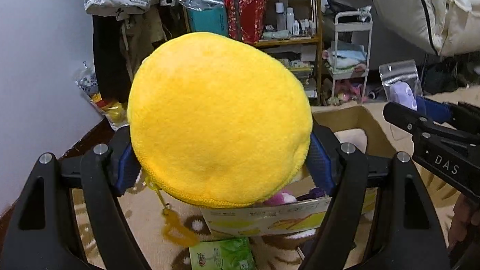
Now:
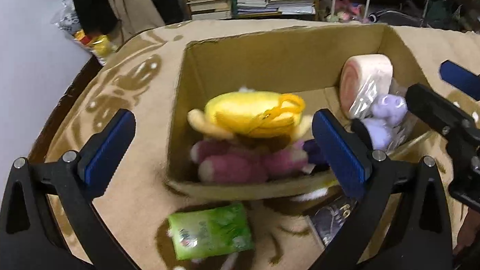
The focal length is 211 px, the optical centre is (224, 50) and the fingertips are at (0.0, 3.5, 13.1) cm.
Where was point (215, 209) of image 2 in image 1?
[225, 241]
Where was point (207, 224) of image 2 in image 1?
[219, 250]
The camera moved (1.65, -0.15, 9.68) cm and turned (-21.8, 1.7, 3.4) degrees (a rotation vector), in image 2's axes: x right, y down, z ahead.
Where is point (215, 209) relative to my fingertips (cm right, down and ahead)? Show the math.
Match in image 1: (225, 241)
Lens distortion: too large to triangulate
Depth by eye ≈ 16.0 cm
Right of the camera ≈ -0.9 cm
Down from the camera ≈ 15.4 cm
From the fingertips = (right, down, depth) - fingertips = (-0.9, 15.4, 16.0) - (0.0, 3.5, 13.1) = (-0.9, 11.9, 2.9) cm
Would closing now pinch that exact spot? no
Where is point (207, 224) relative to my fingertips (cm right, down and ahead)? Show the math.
Match in image 1: (219, 250)
Lens distortion: too large to triangulate
Depth by eye ≈ 14.6 cm
Right of the camera ≈ -1.6 cm
Down from the camera ≈ 16.3 cm
From the fingertips = (right, down, depth) - fingertips = (-1.6, 16.3, 14.6) - (0.0, 3.5, 13.1) = (-1.6, 12.8, 1.5) cm
Would closing now pinch that exact spot? no
